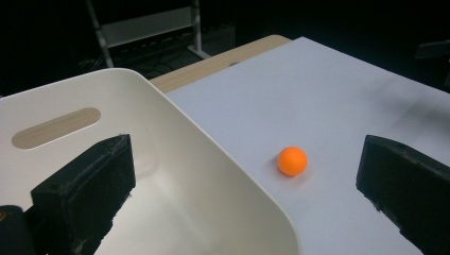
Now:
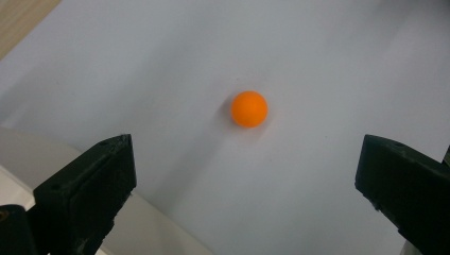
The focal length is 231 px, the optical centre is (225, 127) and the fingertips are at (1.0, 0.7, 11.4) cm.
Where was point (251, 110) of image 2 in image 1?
[293, 159]
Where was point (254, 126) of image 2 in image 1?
[296, 175]
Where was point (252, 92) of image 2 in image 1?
[295, 148]
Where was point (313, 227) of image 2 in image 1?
out of view
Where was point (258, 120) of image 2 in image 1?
[299, 168]
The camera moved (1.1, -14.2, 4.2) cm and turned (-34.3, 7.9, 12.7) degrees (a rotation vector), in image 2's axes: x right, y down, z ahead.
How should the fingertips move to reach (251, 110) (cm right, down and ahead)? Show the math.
In image 1: (293, 159)
Lens distortion: small
Without the rotation = (293, 159) rotated by (34.3, -7.9, -12.7) degrees = (254, 0)
Shift in y = 0 - 110 = -110 px
Pixels from centre = 0 - 127 = -127 px
Depth = (focal length * move down - pixels from centre * move ahead) / shift = (231 * (-14.2) - (-127) * 4.2) / (-110) = (-3280.2 - (-533.4)) / (-110) = -2746.8 / (-110) = 25.0 cm
Right of the camera = (x - centre x) * depth / focal length = (251 - 225) * 25.0 / 231 = 2.8 cm
Down from the camera = (y - centre y) * depth / focal length = (110 - 127) * 25.0 / 231 = -1.8 cm
Offset = (right, down, depth) - fingertips = (2.8, -1.8, 25.0) - (1.0, 0.7, 11.4) = (1.8, -2.5, 13.6) cm
Is that point where the fingertips would close? no
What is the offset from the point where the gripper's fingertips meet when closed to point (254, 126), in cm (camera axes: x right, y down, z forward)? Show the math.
In image 1: (296, 175)
Lens distortion: small
Without the rotation = (296, 175) rotated by (34.3, -7.9, -12.7) degrees = (259, 18)
Shift in y = 18 - 126 = -108 px
Pixels from centre = 18 - 127 = -109 px
Depth = (focal length * move down - pixels from centre * move ahead) / shift = (231 * (-14.2) - (-109) * 4.2) / (-108) = (-3280.2 - (-457.8)) / (-108) = -2822.4 / (-108) = 26.1 cm
Right of the camera = (x - centre x) * depth / focal length = (254 - 225) * 26.1 / 231 = 3.3 cm
Down from the camera = (y - centre y) * depth / focal length = (126 - 127) * 26.1 / 231 = -0.1 cm
Offset = (right, down, depth) - fingertips = (3.3, -0.1, 26.1) - (1.0, 0.7, 11.4) = (2.3, -0.8, 14.7) cm
Is that point where the fingertips would close? no
